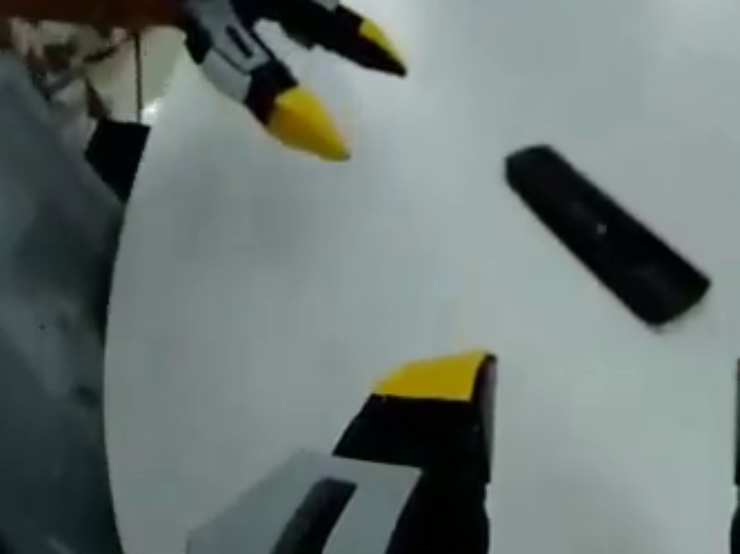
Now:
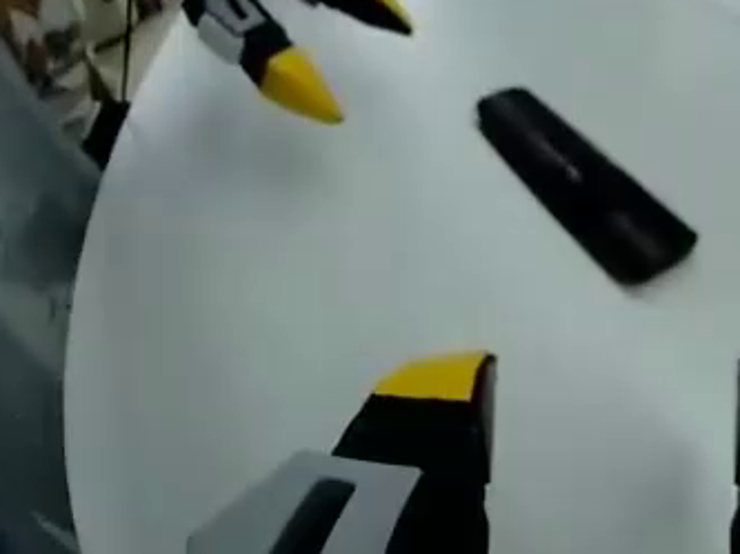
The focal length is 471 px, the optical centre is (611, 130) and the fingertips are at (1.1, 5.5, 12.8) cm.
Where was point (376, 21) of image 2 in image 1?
[371, 63]
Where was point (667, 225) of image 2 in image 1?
[682, 272]
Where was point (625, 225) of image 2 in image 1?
[646, 273]
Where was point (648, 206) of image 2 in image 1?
[665, 255]
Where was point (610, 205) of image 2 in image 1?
[633, 258]
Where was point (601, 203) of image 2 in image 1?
[625, 255]
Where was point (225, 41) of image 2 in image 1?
[232, 78]
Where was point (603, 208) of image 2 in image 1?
[627, 259]
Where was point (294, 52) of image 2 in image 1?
[300, 90]
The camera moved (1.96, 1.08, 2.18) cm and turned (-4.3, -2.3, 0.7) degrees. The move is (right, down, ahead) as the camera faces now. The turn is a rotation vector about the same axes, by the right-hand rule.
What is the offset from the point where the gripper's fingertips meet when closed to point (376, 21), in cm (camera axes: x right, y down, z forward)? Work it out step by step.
Same point in image 1: (371, 63)
Lens distortion: too large to triangulate
Estimated depth ≈ 27.4 cm
Right of the camera ≈ -15.3 cm
Down from the camera ≈ -7.1 cm
Offset = (right, down, depth) − fingertips = (-15.3, -7.1, 27.4) − (1.1, 5.5, 12.8) = (-16.4, -12.6, 14.6) cm
Between the fingers? no
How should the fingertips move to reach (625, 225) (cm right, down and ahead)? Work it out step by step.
Same point in image 1: (646, 273)
Lens distortion: small
Without the rotation = (646, 273) rotated by (4.3, 2.3, -0.7) degrees = (666, 235)
Parallax in x = 666 − 625 = 41 px
Pixels from centre = 666 − 611 = 55 px
Depth = (focal length × move right − pixels from centre × move ahead) ÷ parallax = (471 × 1.96 − 55 × 2.18) ÷ 41 = (923.16 − 119.9) ÷ 41 = 803.26 ÷ 41 = 19.6 cm
Right of the camera = (x − centre x) × depth ÷ focal length = (625 − 611) × 19.6 ÷ 471 = 0.6 cm
Down from the camera = (y − centre y) × depth ÷ focal length = (225 − 130) × 19.6 ÷ 471 = 4.0 cm
Offset = (right, down, depth) − fingertips = (0.6, 4.0, 19.6) − (1.1, 5.5, 12.8) = (-0.5, -1.5, 6.8) cm
Between the fingers? no
